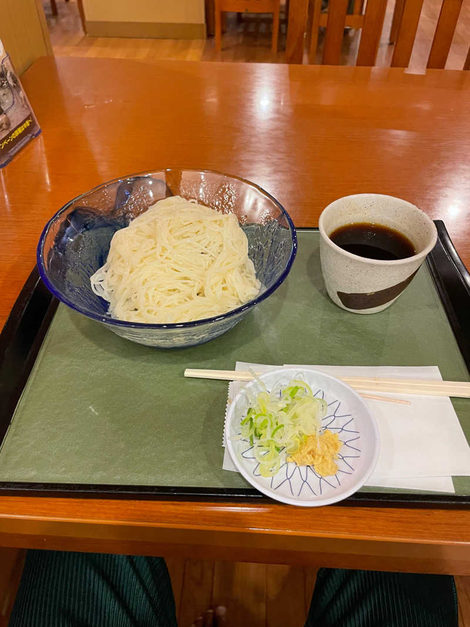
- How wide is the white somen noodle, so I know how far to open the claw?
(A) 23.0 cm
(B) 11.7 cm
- B
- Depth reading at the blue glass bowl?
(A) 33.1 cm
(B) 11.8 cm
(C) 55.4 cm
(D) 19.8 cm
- C
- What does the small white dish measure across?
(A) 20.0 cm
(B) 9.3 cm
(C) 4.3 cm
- B
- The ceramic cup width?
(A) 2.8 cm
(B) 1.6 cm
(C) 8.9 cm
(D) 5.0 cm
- C
